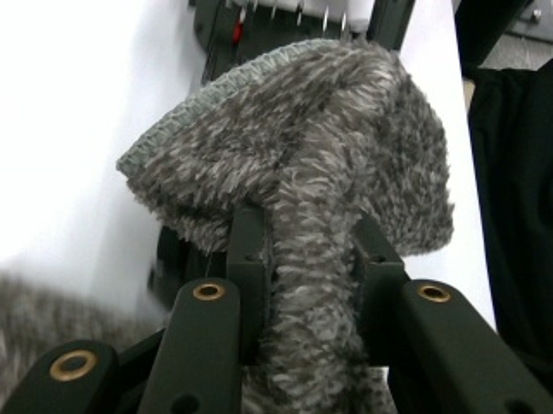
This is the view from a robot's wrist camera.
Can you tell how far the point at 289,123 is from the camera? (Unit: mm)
87 millimetres
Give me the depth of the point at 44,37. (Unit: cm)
17.8 centimetres
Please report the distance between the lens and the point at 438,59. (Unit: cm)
21.5 centimetres
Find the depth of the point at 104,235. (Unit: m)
0.153 metres
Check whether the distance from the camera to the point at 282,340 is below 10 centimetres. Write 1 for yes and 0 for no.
1
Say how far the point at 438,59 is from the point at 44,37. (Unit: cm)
20.8 centimetres
